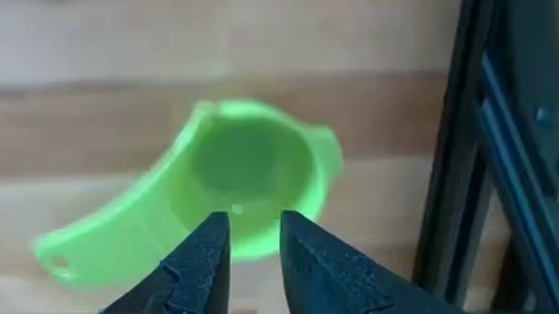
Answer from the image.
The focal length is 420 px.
Which is closer to your fingertips, the green cup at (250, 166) or the black frame rail at (533, 108)?
Answer: That would be the green cup.
